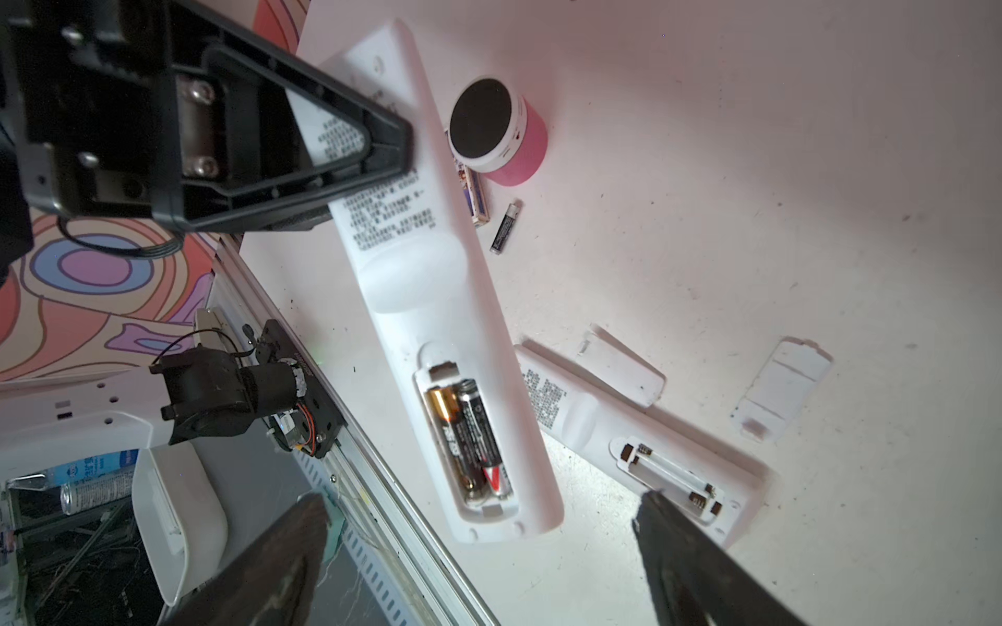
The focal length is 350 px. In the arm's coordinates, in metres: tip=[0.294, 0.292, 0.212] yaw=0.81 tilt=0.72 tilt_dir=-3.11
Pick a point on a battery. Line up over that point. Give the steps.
Battery: at (467, 394)
Spot straight below the gripper: (535, 461)
Error right in the picture ≈ -0.021 m
Error up in the picture ≈ 0.022 m
Picture right, in the arm's axes = (cos(yaw), sin(yaw)) = (cos(0.81), sin(0.81)) = (0.689, 0.724)
Picture up, in the arm's axes = (-sin(yaw), cos(yaw)) = (-0.724, 0.689)
Move = error right × picture right + error up × picture up = -0.021 × (0.689, 0.724) + 0.022 × (-0.724, 0.689) = (-0.030, 0.000) m
New position = tip + move = (0.294, 0.292) + (-0.030, 0.000) = (0.264, 0.292) m
Distance to move = √((-0.030)² + 0.000²) = 0.030 m
Lined up before the move (within 0.02 m)? 0.030 ≥ 0.02, so no
